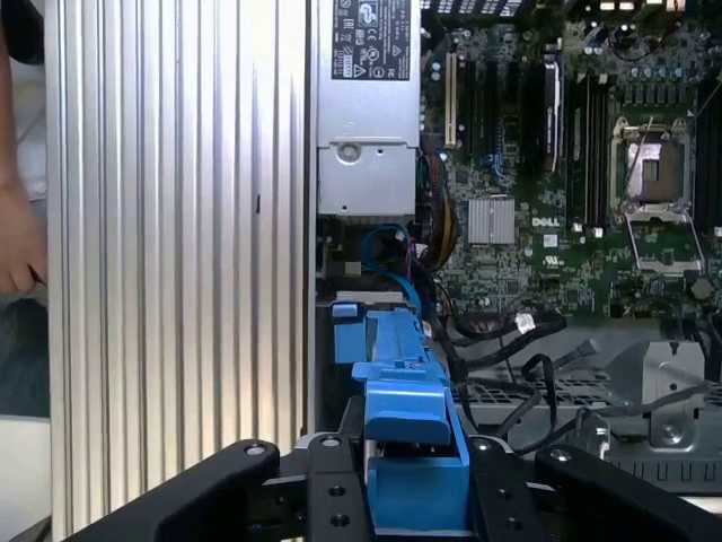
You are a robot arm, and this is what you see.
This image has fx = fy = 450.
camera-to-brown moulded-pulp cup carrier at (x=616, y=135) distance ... not visible
